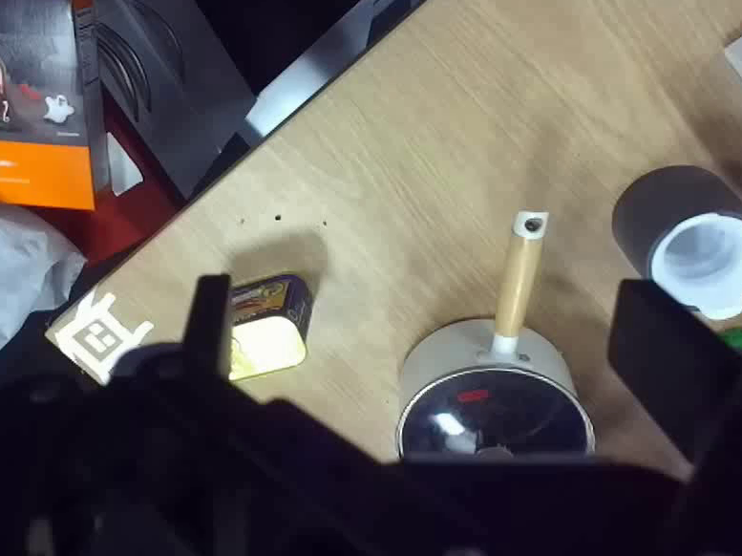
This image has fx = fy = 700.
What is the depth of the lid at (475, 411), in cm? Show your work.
True span ~ 15.0 cm
Opposite edges: (405, 411), (583, 411)
Apparent span = 583 - 405 = 178 px
Distance = focal length * true span / apparent span = 700 * 15.0 / 178 = 59.0 cm
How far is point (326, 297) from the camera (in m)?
0.694
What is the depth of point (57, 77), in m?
0.796
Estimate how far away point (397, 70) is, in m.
0.589
